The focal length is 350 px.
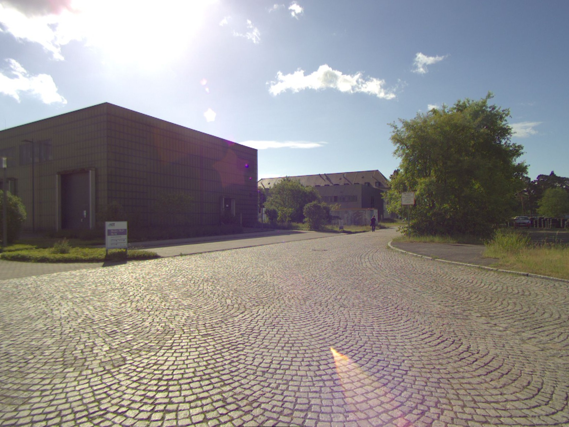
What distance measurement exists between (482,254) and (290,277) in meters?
7.98

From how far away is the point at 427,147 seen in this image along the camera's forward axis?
77.5 ft

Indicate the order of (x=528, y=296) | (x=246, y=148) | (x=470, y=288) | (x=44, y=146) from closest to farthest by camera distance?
(x=528, y=296) < (x=470, y=288) < (x=44, y=146) < (x=246, y=148)

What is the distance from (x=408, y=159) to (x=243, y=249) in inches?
554

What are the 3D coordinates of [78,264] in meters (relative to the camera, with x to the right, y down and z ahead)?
(-6.42, 1.55, 10.69)

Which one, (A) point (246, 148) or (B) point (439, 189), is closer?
(B) point (439, 189)

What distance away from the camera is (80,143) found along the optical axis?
2913 centimetres

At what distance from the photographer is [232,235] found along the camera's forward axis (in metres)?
25.3

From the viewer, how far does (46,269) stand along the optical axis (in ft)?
32.3

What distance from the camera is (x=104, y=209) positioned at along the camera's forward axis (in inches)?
877

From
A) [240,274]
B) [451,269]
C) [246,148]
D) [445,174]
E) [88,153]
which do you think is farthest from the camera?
[246,148]

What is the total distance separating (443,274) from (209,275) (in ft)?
20.7

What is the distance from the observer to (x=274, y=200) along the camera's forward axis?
2193 inches

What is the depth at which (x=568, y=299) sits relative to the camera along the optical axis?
6.73 meters

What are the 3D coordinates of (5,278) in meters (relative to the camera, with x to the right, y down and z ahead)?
(-7.00, 1.57, 8.50)

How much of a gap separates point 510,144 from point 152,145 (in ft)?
103

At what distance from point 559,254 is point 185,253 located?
42.0 feet

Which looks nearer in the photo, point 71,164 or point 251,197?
point 71,164

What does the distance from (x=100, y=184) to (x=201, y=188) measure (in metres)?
11.6

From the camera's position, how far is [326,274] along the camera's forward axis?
365 inches

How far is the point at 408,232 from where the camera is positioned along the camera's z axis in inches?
913

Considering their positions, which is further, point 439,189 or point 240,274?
point 439,189

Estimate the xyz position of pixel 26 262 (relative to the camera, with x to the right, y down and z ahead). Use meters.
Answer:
(-8.39, 1.54, 11.09)
